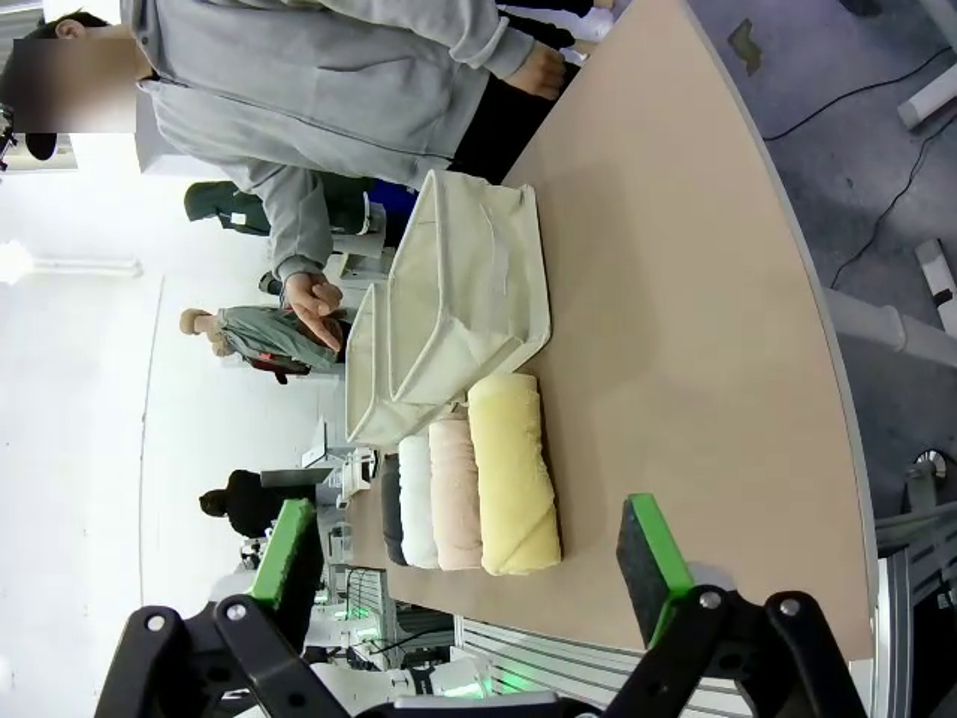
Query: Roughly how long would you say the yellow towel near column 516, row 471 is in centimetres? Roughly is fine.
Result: about 21 centimeters
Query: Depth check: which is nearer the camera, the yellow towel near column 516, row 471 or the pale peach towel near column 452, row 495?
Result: the yellow towel
